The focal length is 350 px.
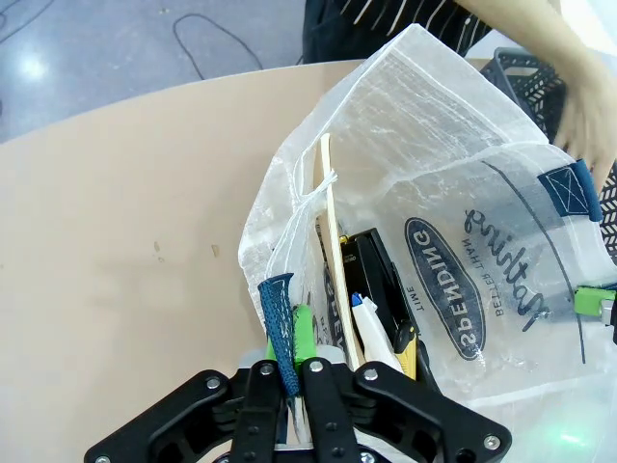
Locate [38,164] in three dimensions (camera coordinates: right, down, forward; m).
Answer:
(-0.307, -0.094, 0.292)

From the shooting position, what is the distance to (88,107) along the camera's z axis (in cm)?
114.1

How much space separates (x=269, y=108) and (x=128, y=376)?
1.052 ft

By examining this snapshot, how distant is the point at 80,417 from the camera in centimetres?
27.2

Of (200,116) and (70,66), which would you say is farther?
(70,66)

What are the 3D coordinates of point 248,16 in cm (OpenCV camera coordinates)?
(-31.1, -107.5, 134.6)

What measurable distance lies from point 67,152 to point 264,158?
0.224 metres

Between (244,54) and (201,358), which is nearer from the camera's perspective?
(201,358)

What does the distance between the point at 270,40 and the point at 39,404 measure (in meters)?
1.549

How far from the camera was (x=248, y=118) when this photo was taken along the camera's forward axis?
359mm

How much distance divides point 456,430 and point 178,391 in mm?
83

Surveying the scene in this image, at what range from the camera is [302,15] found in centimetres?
141.5

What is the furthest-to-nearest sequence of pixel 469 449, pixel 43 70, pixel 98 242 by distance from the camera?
pixel 43 70
pixel 98 242
pixel 469 449

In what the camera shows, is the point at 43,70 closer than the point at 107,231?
No

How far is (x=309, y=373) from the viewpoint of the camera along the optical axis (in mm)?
109

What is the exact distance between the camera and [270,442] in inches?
3.10

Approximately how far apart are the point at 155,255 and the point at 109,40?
4.911 ft

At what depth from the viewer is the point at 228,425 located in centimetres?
10.3

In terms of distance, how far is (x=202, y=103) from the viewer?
34.8 cm

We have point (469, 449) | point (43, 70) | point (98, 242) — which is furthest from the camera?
point (43, 70)

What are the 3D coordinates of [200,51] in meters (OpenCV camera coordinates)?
(-0.493, -0.845, 1.271)

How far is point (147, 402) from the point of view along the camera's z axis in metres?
0.295

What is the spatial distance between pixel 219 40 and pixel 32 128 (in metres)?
0.909
